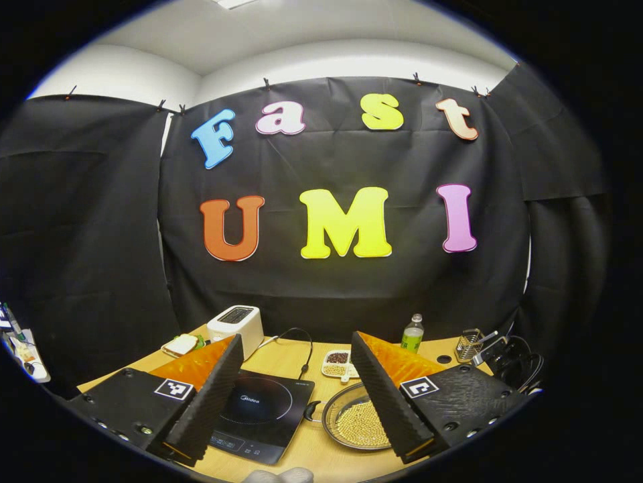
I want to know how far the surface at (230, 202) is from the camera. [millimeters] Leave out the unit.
830

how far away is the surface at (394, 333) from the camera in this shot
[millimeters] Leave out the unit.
741

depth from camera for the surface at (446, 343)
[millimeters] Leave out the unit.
579

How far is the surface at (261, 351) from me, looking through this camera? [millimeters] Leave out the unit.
623

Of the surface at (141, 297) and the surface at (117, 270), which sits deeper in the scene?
surface at (141, 297)

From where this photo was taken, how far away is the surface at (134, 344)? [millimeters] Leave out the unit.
573

